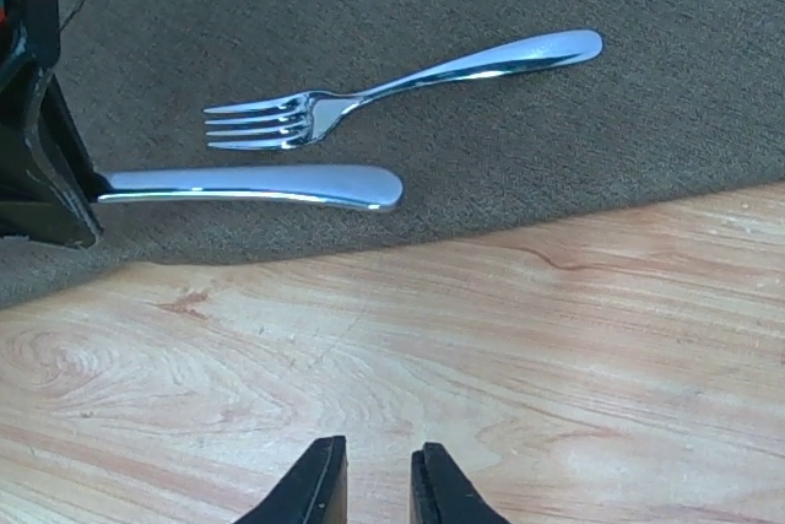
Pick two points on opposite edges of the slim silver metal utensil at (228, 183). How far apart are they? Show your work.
Actual span ≈ 11.5 cm
Endpoints: (106, 180), (403, 189)
Apparent span = √((403 - 106)² + (189 - 180)²) = 297 px
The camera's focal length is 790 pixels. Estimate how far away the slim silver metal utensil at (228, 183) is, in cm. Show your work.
Depth = focal length × actual span / apparent span = 790 × 11.5 / 297 = 30.6 cm
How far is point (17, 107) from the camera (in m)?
0.218
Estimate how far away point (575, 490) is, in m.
0.307
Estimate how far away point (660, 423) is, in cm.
30.2
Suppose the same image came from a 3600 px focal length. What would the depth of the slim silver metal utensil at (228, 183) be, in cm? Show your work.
Depth = focal length × actual span / apparent span = 3600 × 11.5 / 297 = 139.4 cm
